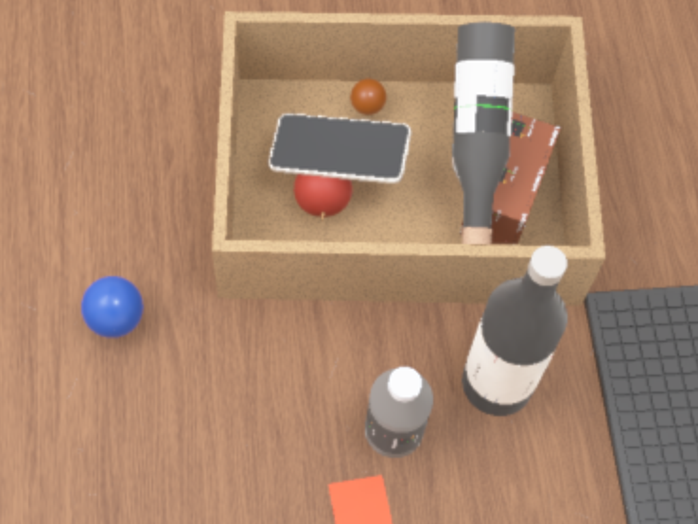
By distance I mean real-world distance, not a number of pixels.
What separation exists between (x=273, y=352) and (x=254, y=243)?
142 millimetres

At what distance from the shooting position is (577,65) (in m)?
1.415

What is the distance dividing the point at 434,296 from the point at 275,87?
33.0 cm

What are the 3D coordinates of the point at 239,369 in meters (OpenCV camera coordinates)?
(-0.118, 0.116, 1.372)

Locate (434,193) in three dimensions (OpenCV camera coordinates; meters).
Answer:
(0.097, -0.078, 1.472)

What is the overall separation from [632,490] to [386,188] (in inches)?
16.86

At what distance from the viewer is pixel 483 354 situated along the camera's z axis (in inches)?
49.45

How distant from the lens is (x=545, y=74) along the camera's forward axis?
1525 mm

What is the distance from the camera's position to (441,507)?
51.90 inches

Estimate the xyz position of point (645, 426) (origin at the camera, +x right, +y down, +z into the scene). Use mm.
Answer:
(307, 170, 1348)

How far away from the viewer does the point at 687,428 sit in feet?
4.427

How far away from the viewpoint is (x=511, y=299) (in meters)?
1.174

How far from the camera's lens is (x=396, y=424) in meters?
1.246

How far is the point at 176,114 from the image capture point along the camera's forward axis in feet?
4.945

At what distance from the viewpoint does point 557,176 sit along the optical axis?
148.8cm
